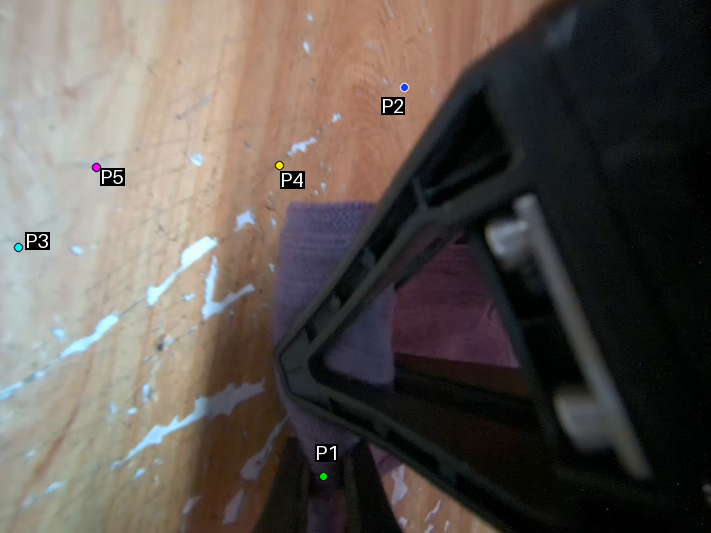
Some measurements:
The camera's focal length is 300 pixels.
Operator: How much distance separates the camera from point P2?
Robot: 0.130 m
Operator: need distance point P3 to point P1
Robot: 0.088 m
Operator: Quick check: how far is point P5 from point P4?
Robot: 0.048 m
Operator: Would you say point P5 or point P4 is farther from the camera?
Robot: point P4
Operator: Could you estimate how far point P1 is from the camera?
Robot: 0.080 m
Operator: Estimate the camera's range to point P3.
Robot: 0.058 m
